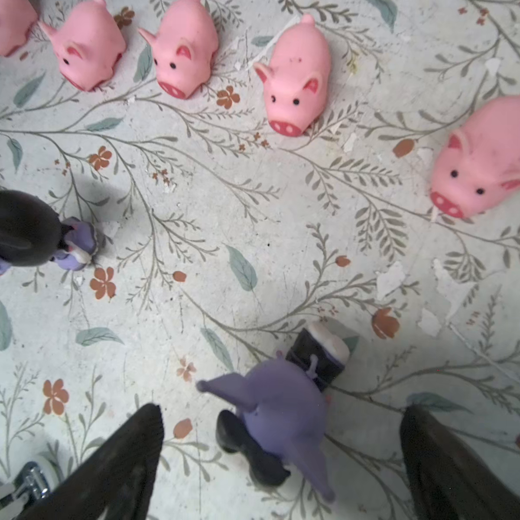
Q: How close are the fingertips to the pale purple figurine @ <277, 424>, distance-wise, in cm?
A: It's 0.6 centimetres.
